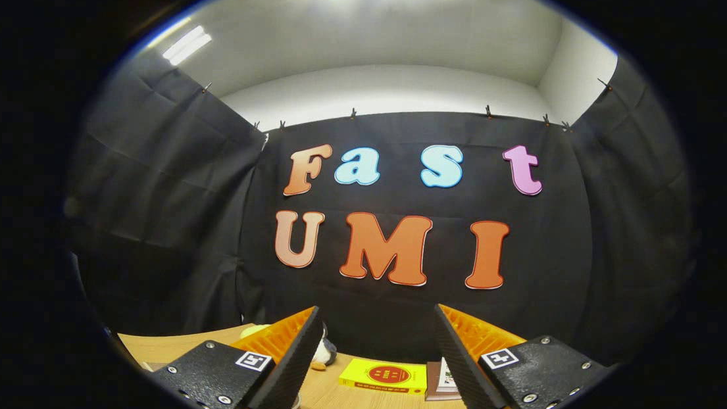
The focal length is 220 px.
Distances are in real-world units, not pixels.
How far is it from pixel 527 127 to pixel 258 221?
1611mm

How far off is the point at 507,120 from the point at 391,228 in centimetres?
90.5

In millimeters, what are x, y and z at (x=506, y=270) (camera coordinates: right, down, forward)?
(545, 282, 659)

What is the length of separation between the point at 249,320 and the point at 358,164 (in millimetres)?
1168

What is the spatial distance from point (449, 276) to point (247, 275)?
3.456 feet

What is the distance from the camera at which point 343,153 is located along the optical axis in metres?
1.12

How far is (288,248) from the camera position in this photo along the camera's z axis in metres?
1.02

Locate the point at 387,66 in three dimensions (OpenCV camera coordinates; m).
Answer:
(0.195, -1.502, 1.620)

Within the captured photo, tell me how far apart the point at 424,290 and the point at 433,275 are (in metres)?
0.08

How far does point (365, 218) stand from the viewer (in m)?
0.93

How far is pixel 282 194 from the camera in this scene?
117.7cm

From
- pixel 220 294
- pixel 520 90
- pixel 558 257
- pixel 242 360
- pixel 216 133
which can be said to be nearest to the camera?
pixel 242 360

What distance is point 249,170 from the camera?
50.95 inches

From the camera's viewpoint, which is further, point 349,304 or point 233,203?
point 233,203

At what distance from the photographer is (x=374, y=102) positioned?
143.1 centimetres

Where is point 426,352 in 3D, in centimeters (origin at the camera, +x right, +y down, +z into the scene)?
(23.9, 66.5, 62.8)

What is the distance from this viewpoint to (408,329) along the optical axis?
69.7 cm

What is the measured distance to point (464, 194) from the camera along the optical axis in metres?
0.83

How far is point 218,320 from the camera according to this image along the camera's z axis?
82.3 cm

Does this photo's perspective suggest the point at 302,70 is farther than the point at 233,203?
Yes

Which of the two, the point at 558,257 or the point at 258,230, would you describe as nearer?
the point at 558,257

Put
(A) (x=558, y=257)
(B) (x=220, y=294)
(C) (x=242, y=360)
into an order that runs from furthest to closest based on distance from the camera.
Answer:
(B) (x=220, y=294) > (A) (x=558, y=257) > (C) (x=242, y=360)

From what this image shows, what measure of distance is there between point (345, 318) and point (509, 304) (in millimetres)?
681
